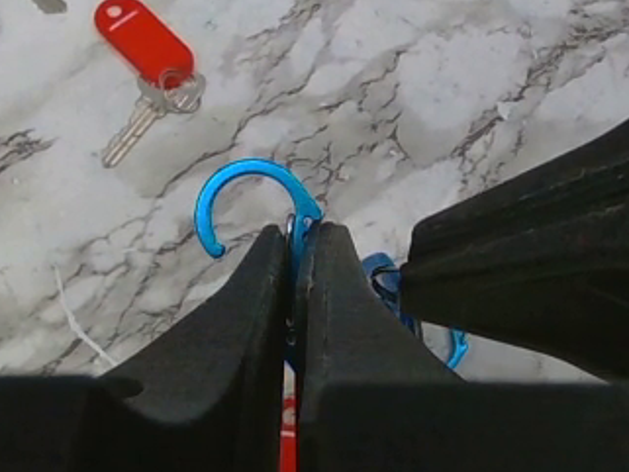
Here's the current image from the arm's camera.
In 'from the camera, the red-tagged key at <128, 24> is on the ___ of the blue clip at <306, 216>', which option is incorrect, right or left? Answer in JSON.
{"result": "right"}

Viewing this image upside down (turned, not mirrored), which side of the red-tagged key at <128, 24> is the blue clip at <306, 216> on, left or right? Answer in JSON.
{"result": "left"}

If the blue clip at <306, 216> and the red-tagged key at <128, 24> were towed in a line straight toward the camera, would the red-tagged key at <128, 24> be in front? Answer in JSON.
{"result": "no"}

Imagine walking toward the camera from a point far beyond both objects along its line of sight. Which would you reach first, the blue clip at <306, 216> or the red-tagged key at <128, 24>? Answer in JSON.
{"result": "the red-tagged key"}

